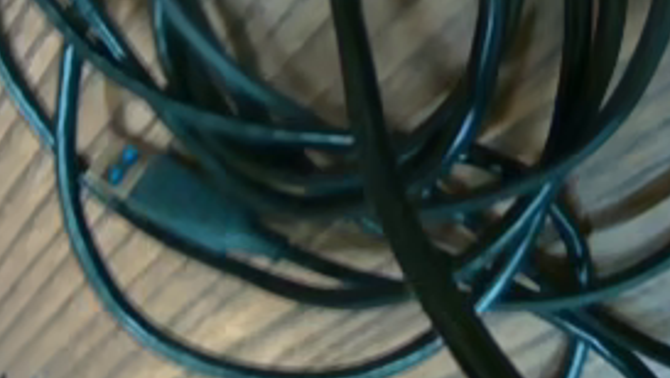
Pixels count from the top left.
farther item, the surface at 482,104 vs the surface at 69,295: the surface at 69,295
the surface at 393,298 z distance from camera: 0.182 metres
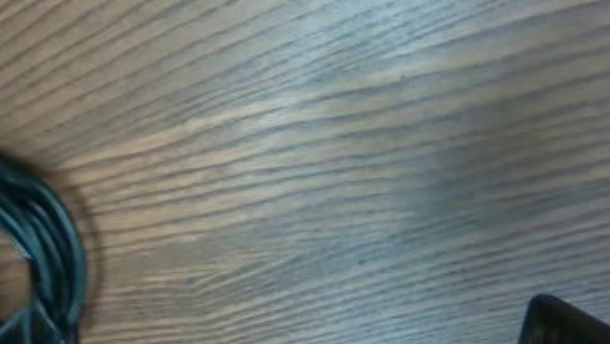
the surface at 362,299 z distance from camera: 0.273 metres
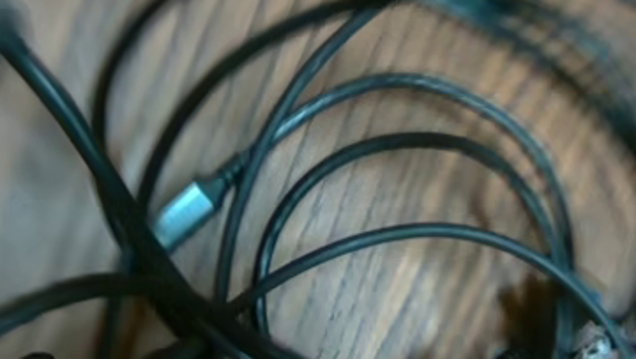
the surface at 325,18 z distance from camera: 0.187 metres
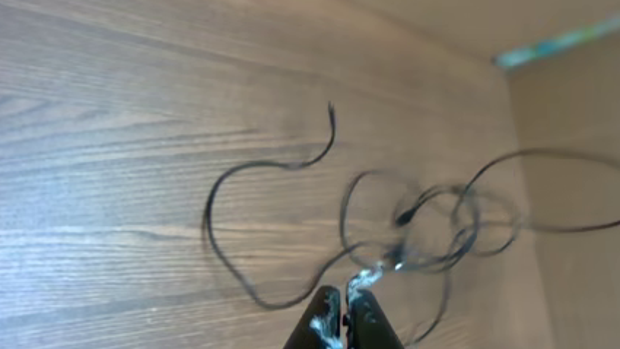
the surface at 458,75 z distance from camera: 0.995 metres
